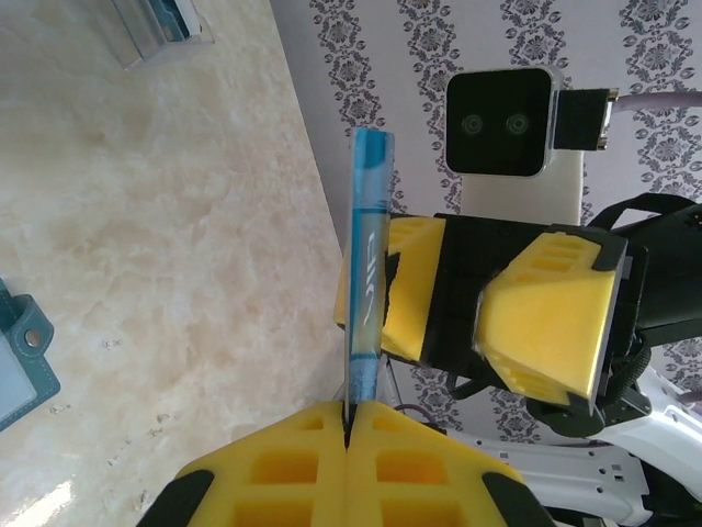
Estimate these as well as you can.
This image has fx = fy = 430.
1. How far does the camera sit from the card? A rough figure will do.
The distance from the camera to the card is 80 mm.
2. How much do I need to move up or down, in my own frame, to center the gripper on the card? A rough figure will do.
On the wrist cam picture, the card is away from where the fingers aim, vertically, by 37 mm up.
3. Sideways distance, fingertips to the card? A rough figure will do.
The side offset from the fingertips to the card works out to 3 mm to the right.
